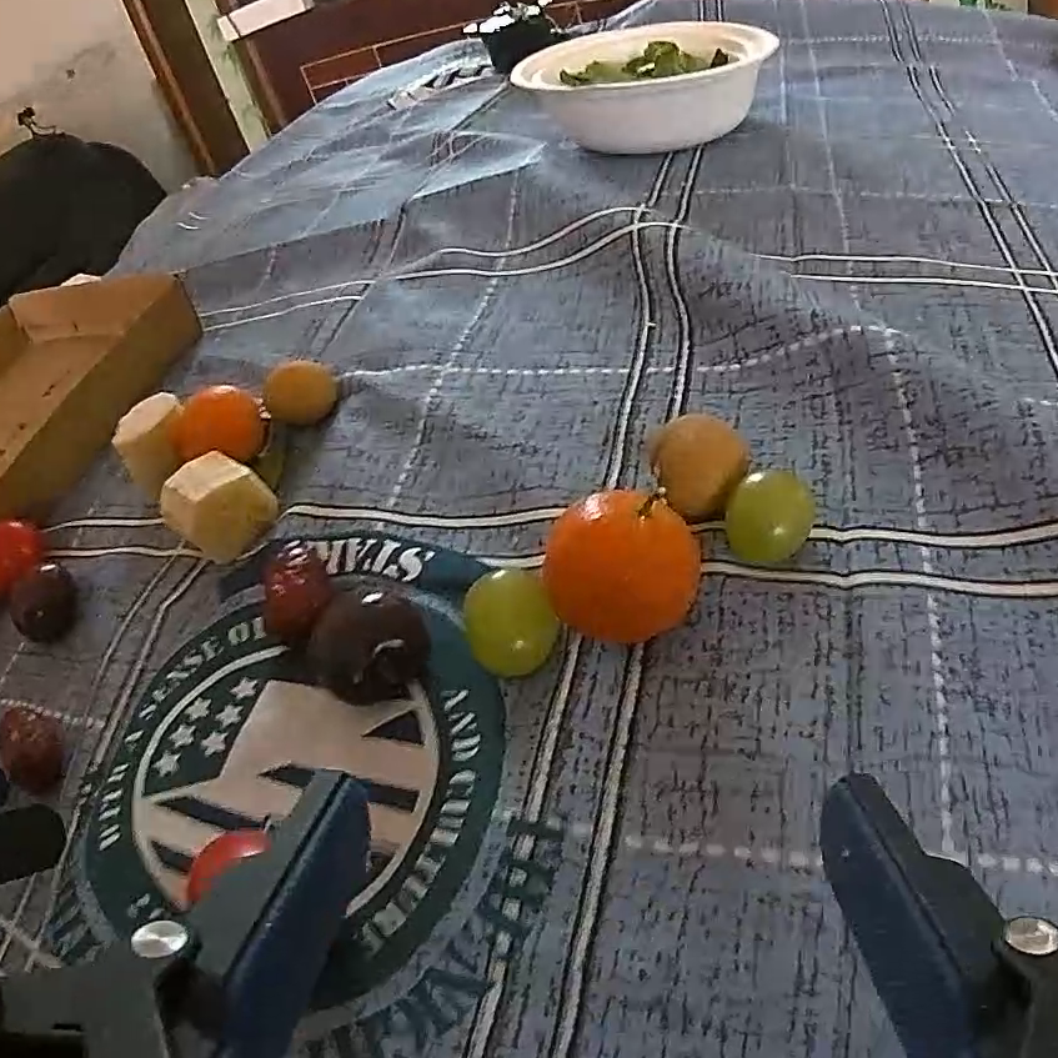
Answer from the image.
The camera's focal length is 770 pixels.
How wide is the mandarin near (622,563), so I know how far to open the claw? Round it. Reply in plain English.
4 centimeters, roughly.
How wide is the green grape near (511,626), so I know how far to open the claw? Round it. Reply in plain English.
2 centimeters, roughly.
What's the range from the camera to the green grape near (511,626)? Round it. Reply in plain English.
Somewhere near 18 centimeters.
